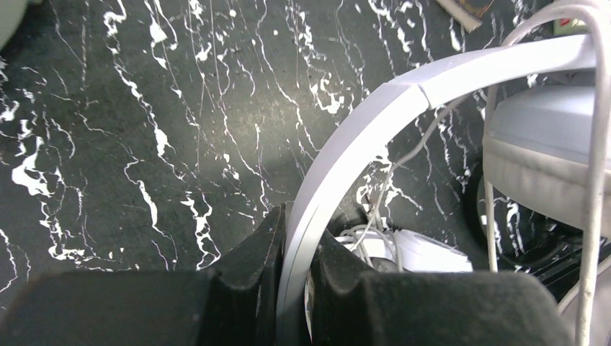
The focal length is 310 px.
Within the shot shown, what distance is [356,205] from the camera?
0.37 meters

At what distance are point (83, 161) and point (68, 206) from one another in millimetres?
47

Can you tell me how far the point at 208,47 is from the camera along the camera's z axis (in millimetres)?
327

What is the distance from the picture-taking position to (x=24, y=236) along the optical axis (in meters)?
0.30

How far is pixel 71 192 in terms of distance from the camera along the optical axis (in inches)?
12.08

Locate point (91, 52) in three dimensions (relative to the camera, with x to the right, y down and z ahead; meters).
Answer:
(-0.205, -0.122, 0.303)

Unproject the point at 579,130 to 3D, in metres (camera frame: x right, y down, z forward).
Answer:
(0.067, -0.011, 0.073)

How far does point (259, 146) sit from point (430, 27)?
0.26 metres

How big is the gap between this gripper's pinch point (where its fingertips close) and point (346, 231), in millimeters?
202

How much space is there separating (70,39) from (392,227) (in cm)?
40.0

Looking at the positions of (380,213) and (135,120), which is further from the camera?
(380,213)

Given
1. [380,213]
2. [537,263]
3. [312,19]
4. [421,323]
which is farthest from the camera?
[537,263]

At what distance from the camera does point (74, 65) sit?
0.30m

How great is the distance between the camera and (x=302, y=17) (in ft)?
1.14

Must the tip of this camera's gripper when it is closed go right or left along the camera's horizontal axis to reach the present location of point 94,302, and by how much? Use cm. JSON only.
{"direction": "left", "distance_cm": 1.9}

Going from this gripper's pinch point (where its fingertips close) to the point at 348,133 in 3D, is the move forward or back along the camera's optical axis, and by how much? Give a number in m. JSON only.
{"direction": "back", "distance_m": 0.068}

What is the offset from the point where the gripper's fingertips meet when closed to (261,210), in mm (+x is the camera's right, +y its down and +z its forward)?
(-41, 21, 200)

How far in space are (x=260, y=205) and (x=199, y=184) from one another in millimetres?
70

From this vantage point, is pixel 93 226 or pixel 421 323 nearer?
pixel 421 323

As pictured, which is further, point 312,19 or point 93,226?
point 312,19

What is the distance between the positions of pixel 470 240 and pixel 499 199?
0.07 m

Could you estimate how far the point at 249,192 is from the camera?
345mm

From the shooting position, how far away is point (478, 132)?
1.326 ft

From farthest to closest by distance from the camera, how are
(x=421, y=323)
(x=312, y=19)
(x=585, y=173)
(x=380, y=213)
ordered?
1. (x=380, y=213)
2. (x=312, y=19)
3. (x=585, y=173)
4. (x=421, y=323)

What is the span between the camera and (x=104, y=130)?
310mm

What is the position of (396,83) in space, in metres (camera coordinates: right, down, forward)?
(0.024, -0.023, 0.078)

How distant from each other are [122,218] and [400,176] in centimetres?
31.7
